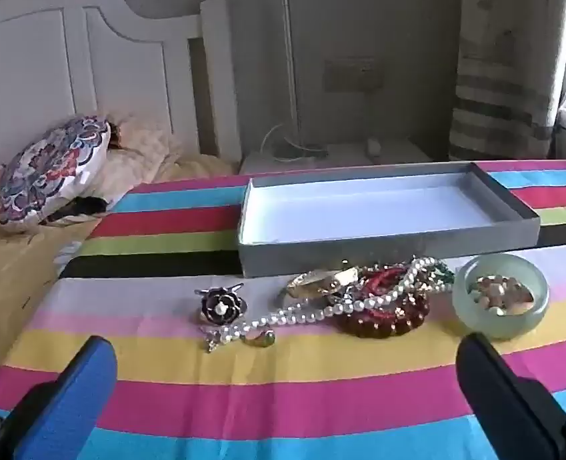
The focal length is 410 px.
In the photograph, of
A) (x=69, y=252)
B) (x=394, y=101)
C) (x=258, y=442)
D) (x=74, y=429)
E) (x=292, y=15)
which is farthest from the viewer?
(x=394, y=101)

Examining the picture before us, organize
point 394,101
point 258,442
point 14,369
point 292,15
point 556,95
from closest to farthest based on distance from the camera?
point 258,442 < point 14,369 < point 556,95 < point 292,15 < point 394,101

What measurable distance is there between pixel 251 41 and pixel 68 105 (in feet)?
2.026

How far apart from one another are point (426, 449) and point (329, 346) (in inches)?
4.11

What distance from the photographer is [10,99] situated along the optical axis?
3.688ft

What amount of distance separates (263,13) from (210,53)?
0.629 ft

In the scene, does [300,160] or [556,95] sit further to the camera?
[300,160]

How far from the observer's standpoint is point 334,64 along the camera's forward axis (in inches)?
44.04

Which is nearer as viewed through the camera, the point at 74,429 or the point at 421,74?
the point at 74,429

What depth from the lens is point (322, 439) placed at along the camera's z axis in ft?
0.686

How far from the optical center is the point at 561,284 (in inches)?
11.80

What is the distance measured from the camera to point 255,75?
113.1 cm

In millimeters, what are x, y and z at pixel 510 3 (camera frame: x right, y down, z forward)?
(529, -528, 743)

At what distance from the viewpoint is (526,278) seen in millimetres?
285

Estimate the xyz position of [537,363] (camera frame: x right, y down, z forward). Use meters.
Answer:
(0.173, 0.092, 0.232)

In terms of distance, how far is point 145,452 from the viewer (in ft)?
0.671

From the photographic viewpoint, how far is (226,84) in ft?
3.717

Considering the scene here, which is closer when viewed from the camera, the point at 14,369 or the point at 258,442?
the point at 258,442

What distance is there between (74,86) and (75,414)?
1305 millimetres

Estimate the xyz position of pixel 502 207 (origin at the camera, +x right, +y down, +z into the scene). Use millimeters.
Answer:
(248, -25, 418)

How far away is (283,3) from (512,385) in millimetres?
1176

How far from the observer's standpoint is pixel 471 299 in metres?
0.275

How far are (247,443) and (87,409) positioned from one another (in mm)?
150
